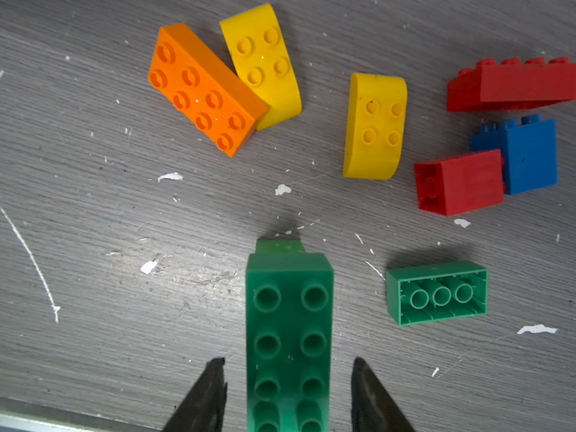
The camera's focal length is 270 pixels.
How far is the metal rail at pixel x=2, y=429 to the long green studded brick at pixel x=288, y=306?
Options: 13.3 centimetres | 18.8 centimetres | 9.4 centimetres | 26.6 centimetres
26.6 centimetres
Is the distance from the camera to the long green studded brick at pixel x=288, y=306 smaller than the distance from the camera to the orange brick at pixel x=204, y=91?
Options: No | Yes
Yes
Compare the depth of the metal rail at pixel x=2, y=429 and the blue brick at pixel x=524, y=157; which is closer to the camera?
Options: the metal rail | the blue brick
the blue brick
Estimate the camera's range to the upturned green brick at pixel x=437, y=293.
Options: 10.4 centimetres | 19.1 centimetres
19.1 centimetres
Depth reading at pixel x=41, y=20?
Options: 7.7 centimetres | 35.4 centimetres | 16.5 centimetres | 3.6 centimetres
16.5 centimetres
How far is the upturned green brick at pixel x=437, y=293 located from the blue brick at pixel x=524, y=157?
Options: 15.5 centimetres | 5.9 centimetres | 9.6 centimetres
9.6 centimetres
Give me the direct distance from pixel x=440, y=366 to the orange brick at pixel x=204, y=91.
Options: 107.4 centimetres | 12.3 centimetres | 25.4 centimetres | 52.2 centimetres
25.4 centimetres
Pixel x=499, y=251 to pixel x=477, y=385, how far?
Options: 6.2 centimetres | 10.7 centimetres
10.7 centimetres
